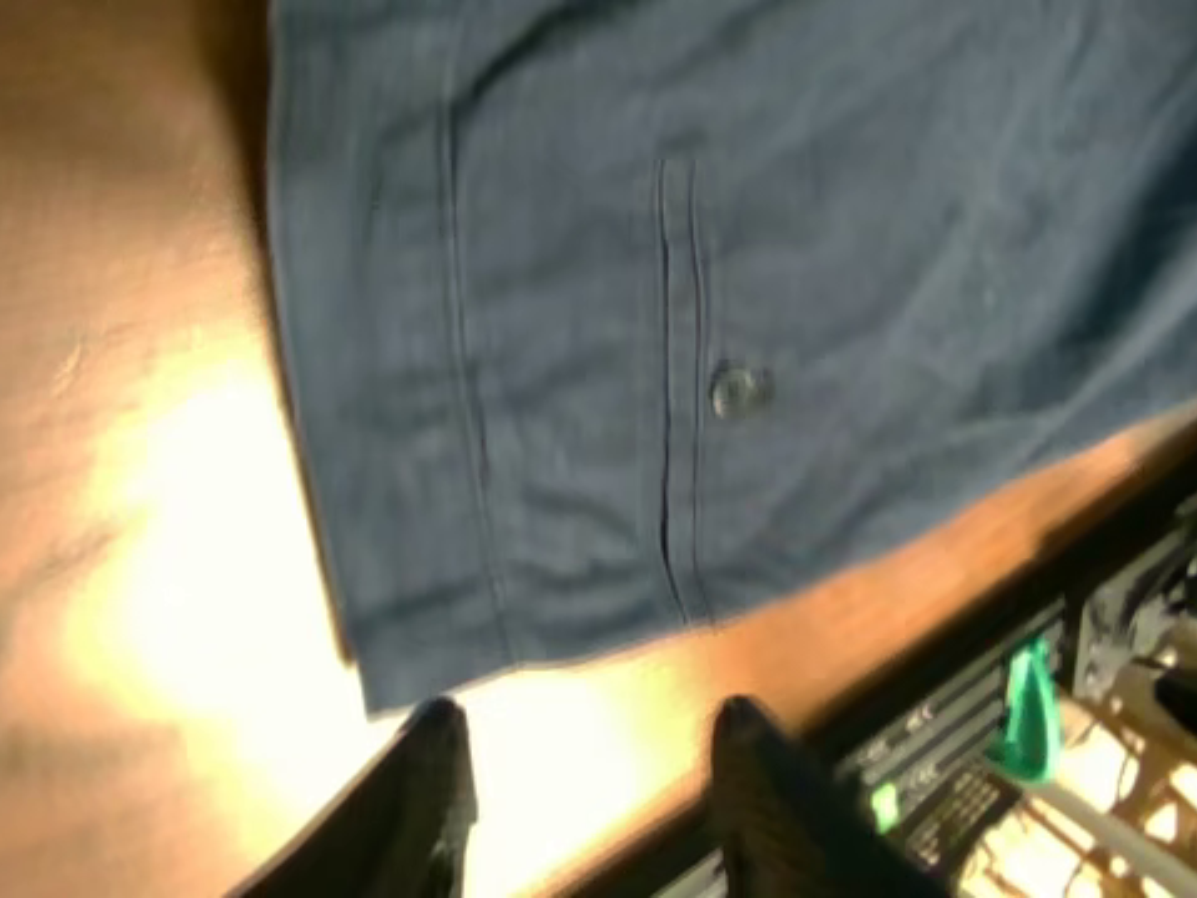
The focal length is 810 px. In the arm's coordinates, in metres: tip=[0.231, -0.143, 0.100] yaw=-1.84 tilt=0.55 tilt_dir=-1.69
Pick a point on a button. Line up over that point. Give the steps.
Button: pixel (744, 385)
Where the gripper would land: (334, 438)
Gap right in the picture ~ 0.122 m
Gap up in the picture ~ -0.006 m (as if seen from straight overhead; perspective puts the point's pixel above the landing spot)
Picture right, in the arm's axes = (cos(yaw), sin(yaw)) = (cos(-1.84), sin(-1.84)) = (-0.266, -0.964)
Picture up, in the arm's axes = (-sin(yaw), cos(yaw)) = (0.964, -0.266)
Move = gap right * picture right + gap up * picture up = 0.122 * (-0.266, -0.964) + (-0.006) * (0.964, -0.266) = (-0.038, -0.116) m
New position = tip + move = (0.231, -0.143) + (-0.038, -0.116) = (0.193, -0.259) m
Length of the move = sqrt((-0.038)**2 + (-0.116)**2) = 0.122 m
Lined up before the move (within 0.02 m)? 0.122 >= 0.02, so no
